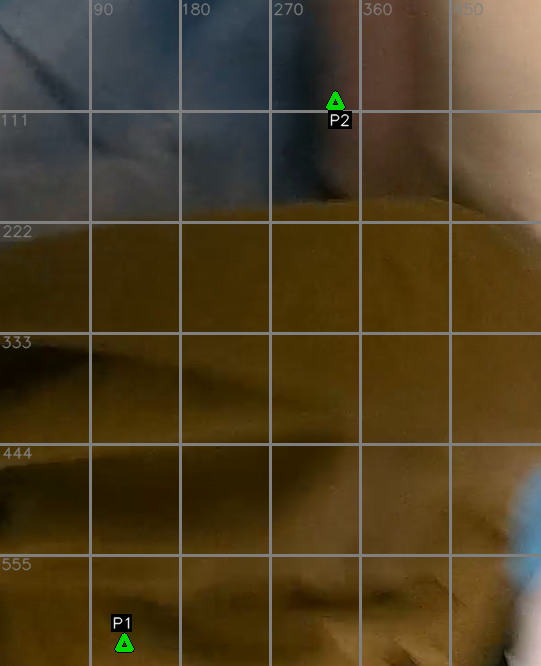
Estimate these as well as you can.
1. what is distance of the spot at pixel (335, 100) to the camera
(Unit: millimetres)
126
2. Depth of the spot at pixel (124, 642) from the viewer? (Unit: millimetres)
111
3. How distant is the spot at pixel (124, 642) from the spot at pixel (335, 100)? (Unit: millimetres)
140
